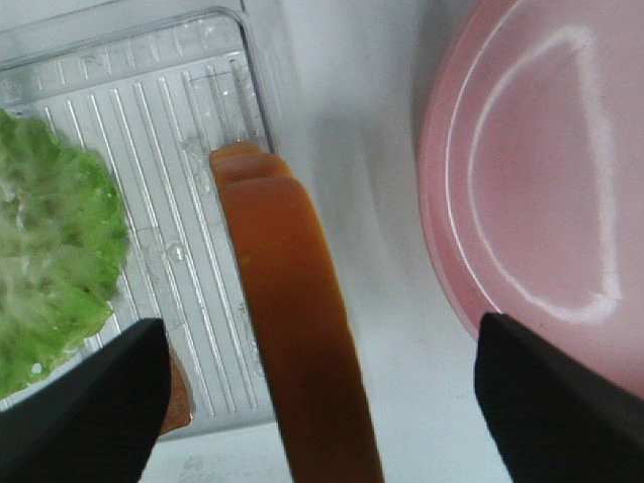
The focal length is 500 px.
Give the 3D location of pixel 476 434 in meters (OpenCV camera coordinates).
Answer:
(0.075, 0.093, 0.248)

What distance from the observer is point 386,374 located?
0.243m

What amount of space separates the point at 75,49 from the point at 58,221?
0.247ft

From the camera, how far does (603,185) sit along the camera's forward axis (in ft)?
0.695

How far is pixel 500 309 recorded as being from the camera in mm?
222

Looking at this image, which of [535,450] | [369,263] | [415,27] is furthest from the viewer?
[369,263]

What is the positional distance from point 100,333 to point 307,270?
0.599 feet

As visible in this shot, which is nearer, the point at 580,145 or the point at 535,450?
the point at 535,450

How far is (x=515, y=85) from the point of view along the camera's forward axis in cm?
20.3

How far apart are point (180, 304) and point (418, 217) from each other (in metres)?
0.119

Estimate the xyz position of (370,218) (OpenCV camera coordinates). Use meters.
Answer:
(0.022, -0.011, 0.226)

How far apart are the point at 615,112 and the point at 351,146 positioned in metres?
0.109

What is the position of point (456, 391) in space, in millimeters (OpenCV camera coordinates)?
(64, 71, 243)

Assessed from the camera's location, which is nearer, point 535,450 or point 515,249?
point 535,450

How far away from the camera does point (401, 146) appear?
218mm

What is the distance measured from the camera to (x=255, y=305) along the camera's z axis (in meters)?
0.098

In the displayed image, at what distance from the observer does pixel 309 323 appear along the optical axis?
9.9 cm

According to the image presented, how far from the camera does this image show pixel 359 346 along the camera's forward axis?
0.241 m

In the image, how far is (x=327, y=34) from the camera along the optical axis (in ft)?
0.687

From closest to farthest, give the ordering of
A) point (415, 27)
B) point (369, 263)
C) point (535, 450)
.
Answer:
point (535, 450)
point (415, 27)
point (369, 263)

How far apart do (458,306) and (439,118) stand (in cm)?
7.7

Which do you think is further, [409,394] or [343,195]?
[409,394]

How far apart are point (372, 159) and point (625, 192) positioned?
10.7cm
